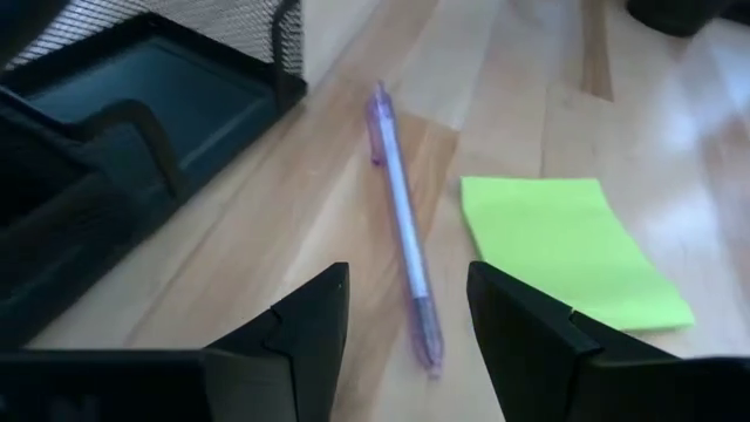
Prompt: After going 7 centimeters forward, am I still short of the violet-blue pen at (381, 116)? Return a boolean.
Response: true

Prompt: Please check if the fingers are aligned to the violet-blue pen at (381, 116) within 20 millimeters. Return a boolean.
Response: false

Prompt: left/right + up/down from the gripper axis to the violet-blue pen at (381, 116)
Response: left 0.9 centimeters, then up 3.6 centimeters

